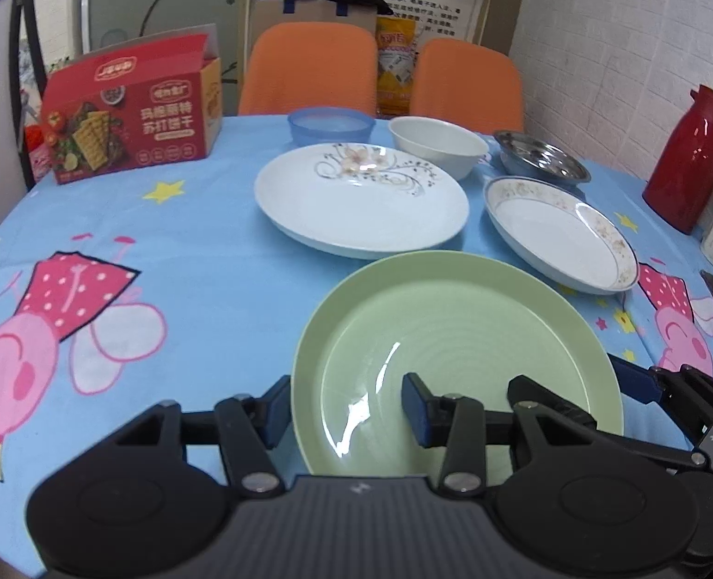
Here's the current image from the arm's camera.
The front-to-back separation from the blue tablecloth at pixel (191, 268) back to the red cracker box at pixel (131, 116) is 0.06 m.
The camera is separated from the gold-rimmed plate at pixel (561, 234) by 0.31 m.
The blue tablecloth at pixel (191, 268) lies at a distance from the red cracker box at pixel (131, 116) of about 0.23 m.
